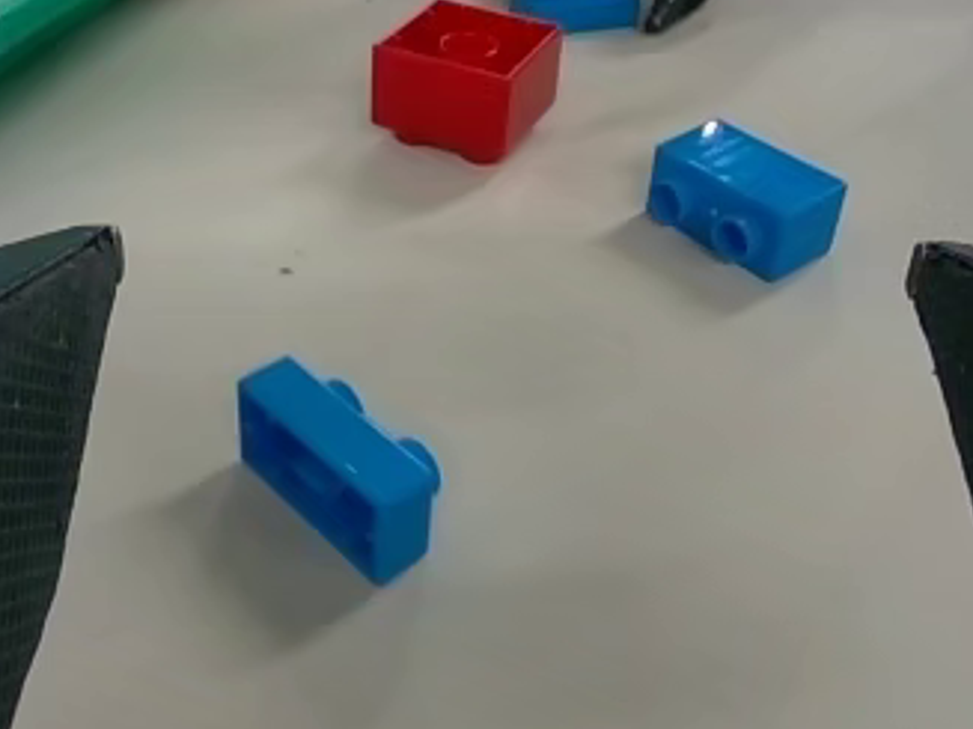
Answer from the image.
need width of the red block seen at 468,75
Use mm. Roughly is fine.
Probably around 41 mm.
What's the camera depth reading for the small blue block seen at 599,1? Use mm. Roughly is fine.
It's about 303 mm away.
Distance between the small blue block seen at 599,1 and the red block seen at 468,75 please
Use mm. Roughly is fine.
~72 mm
